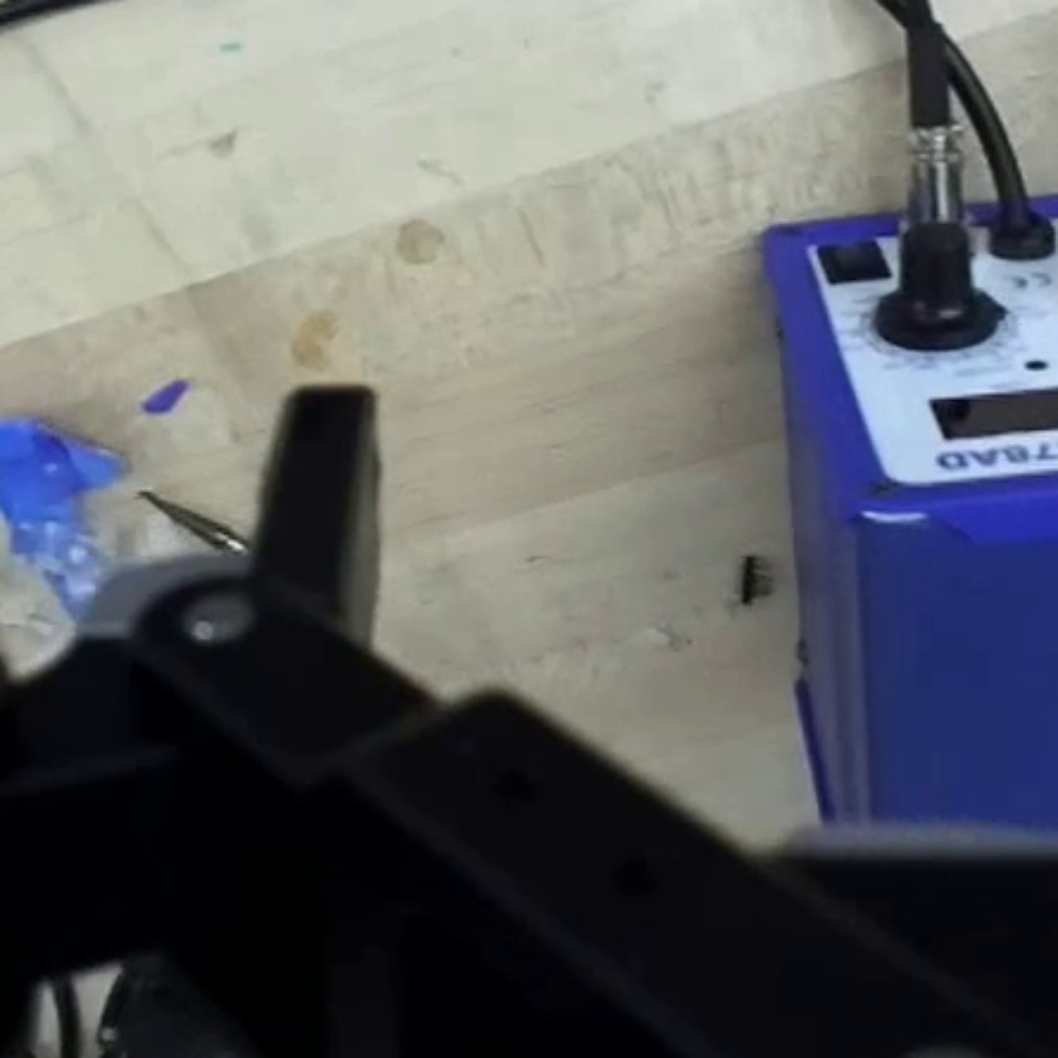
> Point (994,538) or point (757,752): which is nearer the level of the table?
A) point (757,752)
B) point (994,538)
A
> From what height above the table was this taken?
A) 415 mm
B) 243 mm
A
